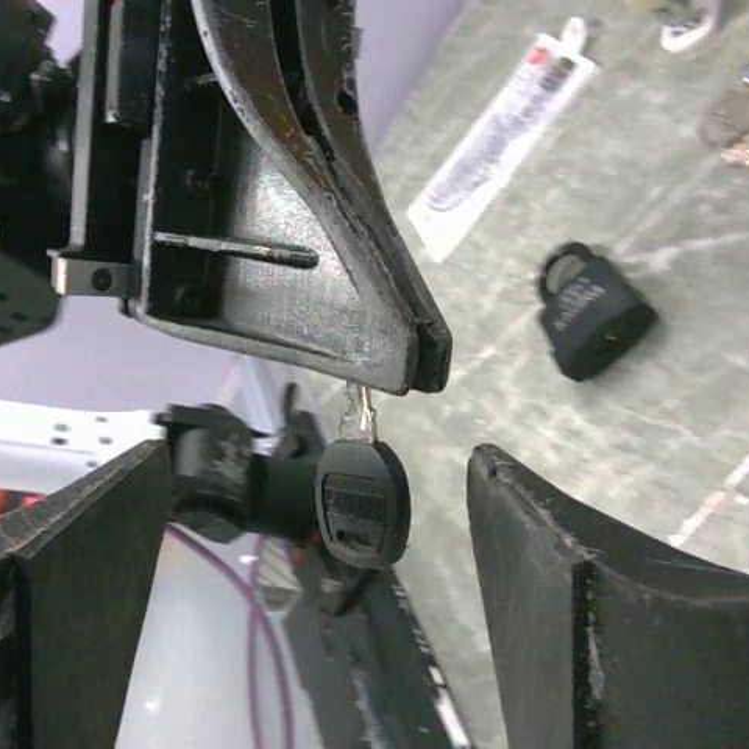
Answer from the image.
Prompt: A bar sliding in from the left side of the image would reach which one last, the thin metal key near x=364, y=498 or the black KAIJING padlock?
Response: the black KAIJING padlock

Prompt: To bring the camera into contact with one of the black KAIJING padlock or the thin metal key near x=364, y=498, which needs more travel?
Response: the black KAIJING padlock

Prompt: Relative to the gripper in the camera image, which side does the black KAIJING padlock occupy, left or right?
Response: right

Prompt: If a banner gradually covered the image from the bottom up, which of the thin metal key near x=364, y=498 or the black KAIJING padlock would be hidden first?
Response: the thin metal key

